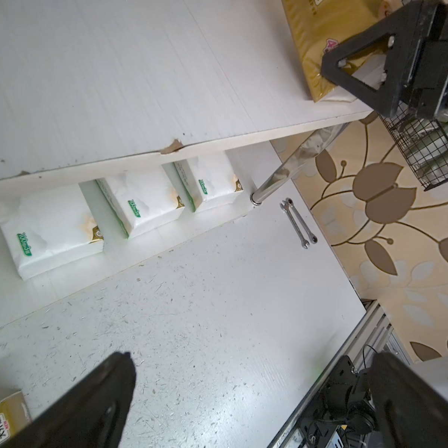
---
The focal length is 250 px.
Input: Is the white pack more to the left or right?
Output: left
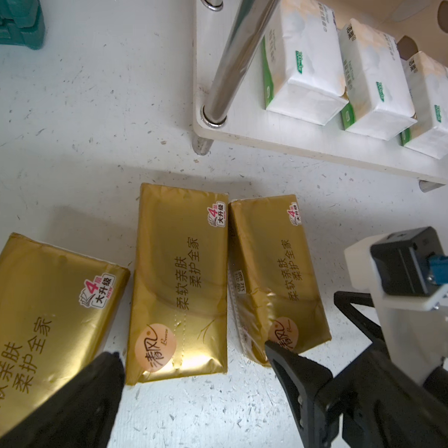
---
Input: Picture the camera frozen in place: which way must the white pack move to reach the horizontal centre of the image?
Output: left
